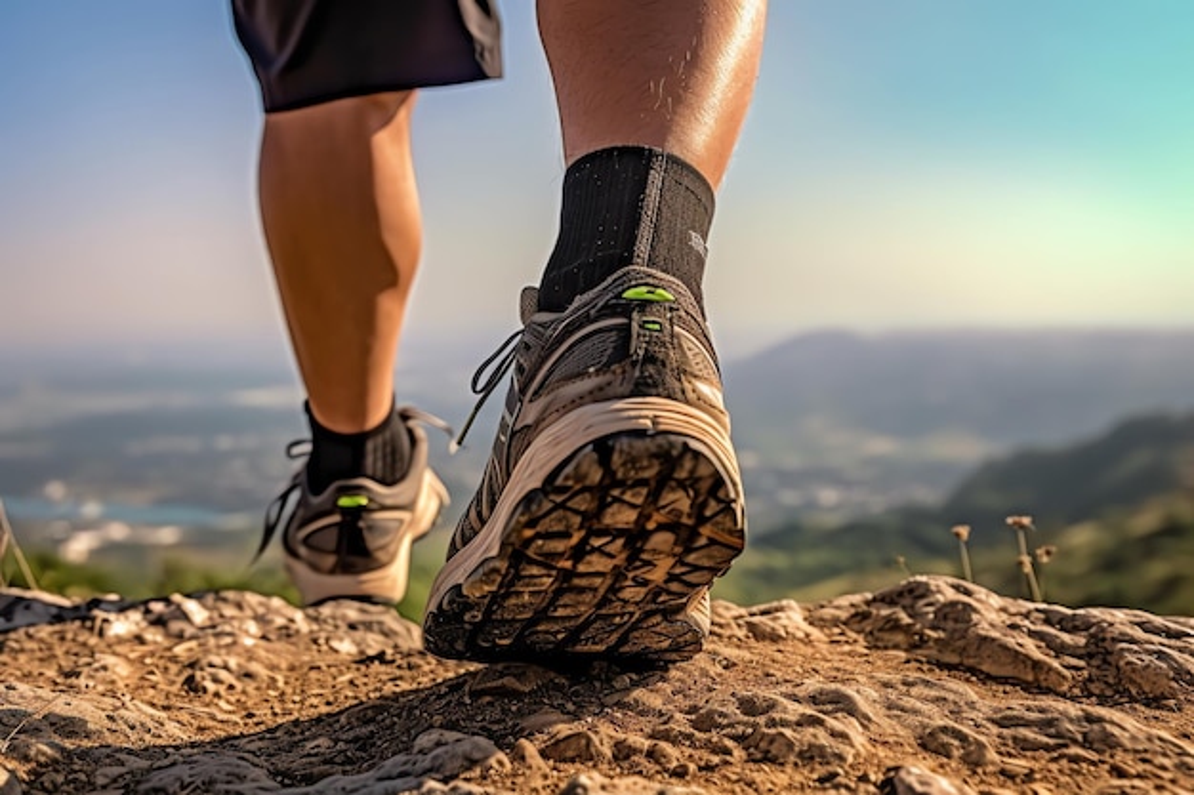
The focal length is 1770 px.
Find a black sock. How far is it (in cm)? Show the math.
Location: (628, 222)
Edges: (540, 283), (704, 180)
Size in pixels = √((704 − 540)² + (283 − 180)²) = 194 px
Actual size ≈ 9.5 cm
Distance = focal length × actual size ÷ size in pixels = 1770 × 9.5 ÷ 194 = 86.7 cm
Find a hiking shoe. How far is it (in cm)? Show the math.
Location: (596, 489)
Edges: (542, 660), (660, 275)
Size in pixels = √((660 − 542)² + (660 − 275)²) = 403 px
Actual size ≈ 18.0 cm
Distance = focal length × actual size ÷ size in pixels = 1770 × 18.0 ÷ 403 = 79.1 cm
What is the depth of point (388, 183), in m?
1.231
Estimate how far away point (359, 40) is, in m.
1.144
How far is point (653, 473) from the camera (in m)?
0.744
